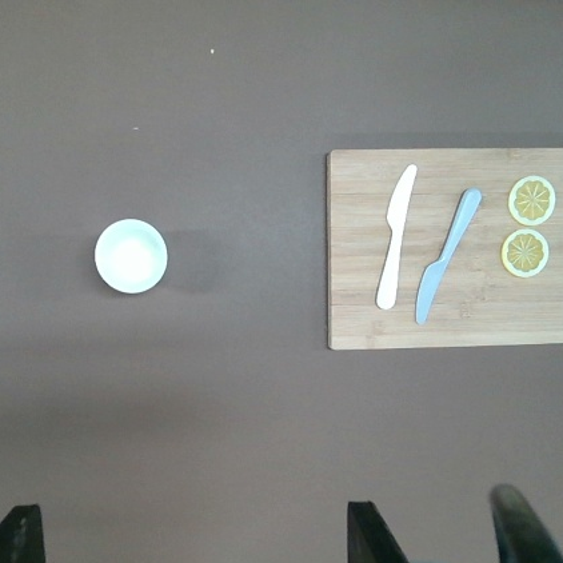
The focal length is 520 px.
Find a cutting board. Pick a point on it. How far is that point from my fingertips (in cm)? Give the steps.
Where the fingertips would meet: at (194, 510), depth ≈ 16.4 cm
Cutting board: at (462, 248), depth ≈ 63.2 cm
Ahead = object depth - fingertip depth = 63.2 - 16.4 = 46.8 cm
Right of the fingertips ≈ 29.8 cm
Down from the fingertips ≈ -15.0 cm
Straight-line distance = sqrt(ahead^2 + right^2 + down^2) = sqrt(46.8^2 + 29.8^2 + (-15.0)^2) = 57.5 cm
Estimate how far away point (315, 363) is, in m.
0.65
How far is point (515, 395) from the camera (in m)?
0.66
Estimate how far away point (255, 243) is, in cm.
62.6
